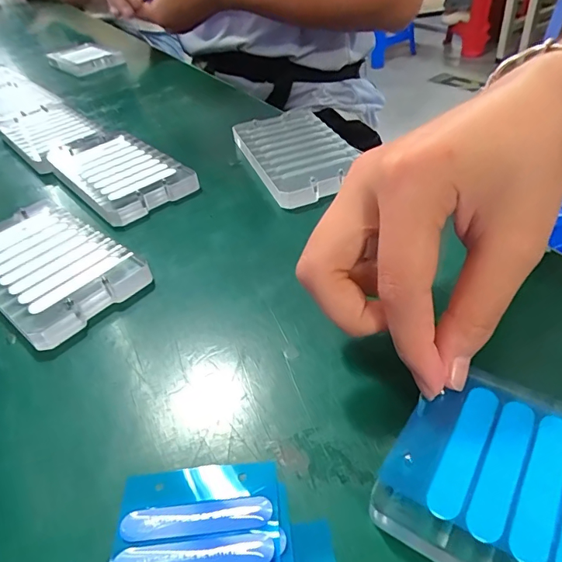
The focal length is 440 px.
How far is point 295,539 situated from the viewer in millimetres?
145

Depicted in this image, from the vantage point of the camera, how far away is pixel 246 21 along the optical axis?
0.612m

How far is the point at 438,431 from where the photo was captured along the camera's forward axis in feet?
0.511

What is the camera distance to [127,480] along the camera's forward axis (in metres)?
0.163

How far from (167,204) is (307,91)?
0.446m

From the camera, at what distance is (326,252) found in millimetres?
159

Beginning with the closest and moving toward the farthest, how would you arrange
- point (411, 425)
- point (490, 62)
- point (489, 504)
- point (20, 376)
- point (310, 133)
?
point (489, 504)
point (411, 425)
point (20, 376)
point (310, 133)
point (490, 62)

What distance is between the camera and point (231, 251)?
0.265 metres

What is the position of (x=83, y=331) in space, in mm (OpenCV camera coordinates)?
(-100, 26, 225)

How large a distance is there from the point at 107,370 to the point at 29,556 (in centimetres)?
7.6

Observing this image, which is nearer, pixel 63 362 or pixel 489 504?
pixel 489 504

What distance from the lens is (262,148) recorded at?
1.091 ft

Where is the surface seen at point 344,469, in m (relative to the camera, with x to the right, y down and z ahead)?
(0.023, 0.068, 0.161)

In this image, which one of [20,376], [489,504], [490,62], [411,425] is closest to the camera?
[489,504]

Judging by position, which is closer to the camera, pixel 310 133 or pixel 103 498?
pixel 103 498

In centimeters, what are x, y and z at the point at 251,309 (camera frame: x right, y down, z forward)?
(-1.5, 1.4, 22.7)

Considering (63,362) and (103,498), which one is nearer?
(103,498)

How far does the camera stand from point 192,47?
2.224 ft

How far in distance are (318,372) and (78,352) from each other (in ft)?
0.383

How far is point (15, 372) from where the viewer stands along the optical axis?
210 mm

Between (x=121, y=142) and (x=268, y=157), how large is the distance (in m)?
0.128

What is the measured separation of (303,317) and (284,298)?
1.6 cm

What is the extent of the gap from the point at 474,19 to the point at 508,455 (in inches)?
98.52
